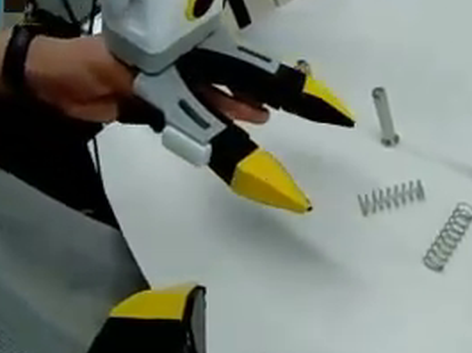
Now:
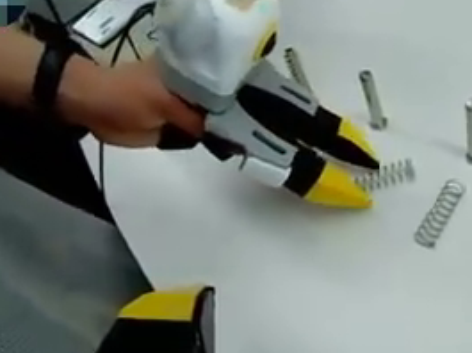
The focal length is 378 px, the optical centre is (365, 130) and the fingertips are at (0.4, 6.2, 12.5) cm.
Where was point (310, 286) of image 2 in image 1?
[313, 304]
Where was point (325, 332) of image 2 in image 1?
[325, 350]
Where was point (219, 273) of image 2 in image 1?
[220, 285]
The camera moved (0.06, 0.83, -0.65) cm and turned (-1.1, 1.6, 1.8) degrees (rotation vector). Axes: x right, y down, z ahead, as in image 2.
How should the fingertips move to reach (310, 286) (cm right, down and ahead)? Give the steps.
In image 1: (313, 304)
Lens distortion: too large to triangulate
Depth: about 24.9 cm
Right of the camera: about -3.9 cm
Down from the camera: about 10.9 cm
Offset = (right, down, depth) - fingertips = (-3.9, 10.9, 24.9) - (0.4, 6.2, 12.5) = (-4.3, 4.7, 12.4) cm
Between the fingers? no
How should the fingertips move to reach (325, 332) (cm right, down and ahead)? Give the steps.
In image 1: (325, 350)
Lens distortion: too large to triangulate
Depth: about 22.1 cm
Right of the camera: about -2.7 cm
Down from the camera: about 13.2 cm
Offset = (right, down, depth) - fingertips = (-2.7, 13.2, 22.1) - (0.4, 6.2, 12.5) = (-3.1, 7.0, 9.6) cm
Between the fingers? no
